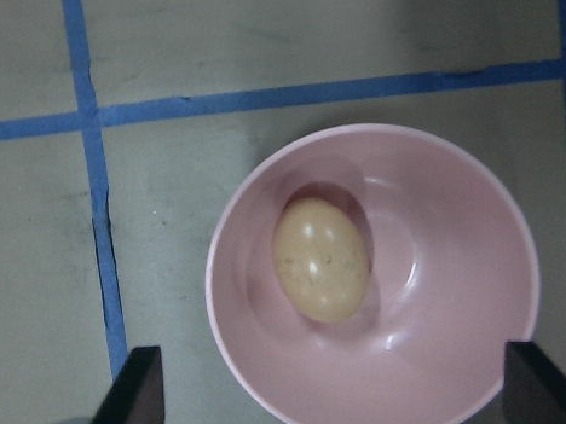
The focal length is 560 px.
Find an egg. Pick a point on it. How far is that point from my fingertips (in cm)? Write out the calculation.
Where the fingertips would meet: pixel (328, 357), depth: about 16.0 cm
Egg: pixel (321, 256), depth: about 24.4 cm
Forward = object depth - fingertip depth = 24.4 - 16.0 = 8.4 cm
Right of the fingertips: about 0.3 cm
Down from the fingertips: about -1.4 cm
Straight-line distance = sqrt(forward^2 + right^2 + down^2) = sqrt(8.4^2 + 0.3^2 + (-1.4)^2) = 8.5 cm
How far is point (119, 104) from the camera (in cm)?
28.1
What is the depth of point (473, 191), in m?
0.235
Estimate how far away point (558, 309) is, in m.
0.280
